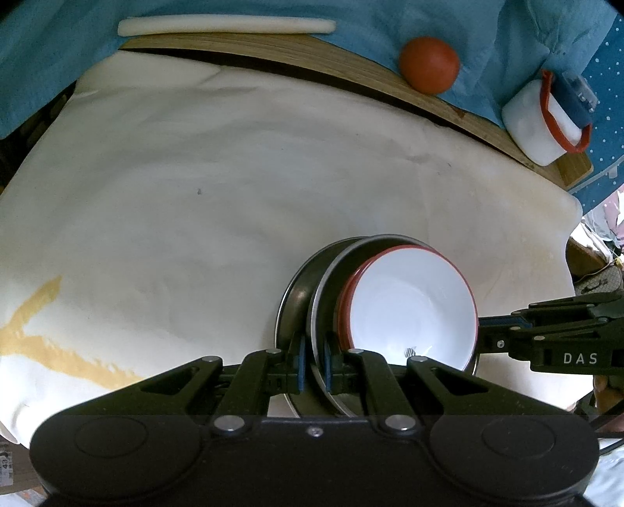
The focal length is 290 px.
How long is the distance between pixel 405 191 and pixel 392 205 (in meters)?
0.03

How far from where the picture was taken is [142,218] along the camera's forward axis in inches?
7.56

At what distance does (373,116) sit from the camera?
31.1 centimetres

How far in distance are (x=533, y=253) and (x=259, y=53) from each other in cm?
43.9

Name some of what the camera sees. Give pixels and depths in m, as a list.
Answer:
- white bowl [410, 312]: 0.167 m

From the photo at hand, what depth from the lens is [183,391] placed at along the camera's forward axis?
68mm

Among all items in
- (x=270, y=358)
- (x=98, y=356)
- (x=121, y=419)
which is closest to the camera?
(x=121, y=419)

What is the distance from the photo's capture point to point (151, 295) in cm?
17.7

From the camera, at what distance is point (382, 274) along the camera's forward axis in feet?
0.54

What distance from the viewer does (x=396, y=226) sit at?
27.1cm

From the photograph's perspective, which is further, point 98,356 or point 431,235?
point 431,235

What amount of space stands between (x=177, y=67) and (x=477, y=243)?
39.4 centimetres

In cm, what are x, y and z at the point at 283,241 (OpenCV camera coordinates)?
(-2.6, -1.8, 22.5)

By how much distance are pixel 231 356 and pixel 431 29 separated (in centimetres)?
38.2

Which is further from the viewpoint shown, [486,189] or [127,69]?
[486,189]

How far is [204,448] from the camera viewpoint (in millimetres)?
47

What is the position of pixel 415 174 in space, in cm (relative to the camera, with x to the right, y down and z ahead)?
(11.3, -10.3, 31.1)

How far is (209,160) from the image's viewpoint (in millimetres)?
229
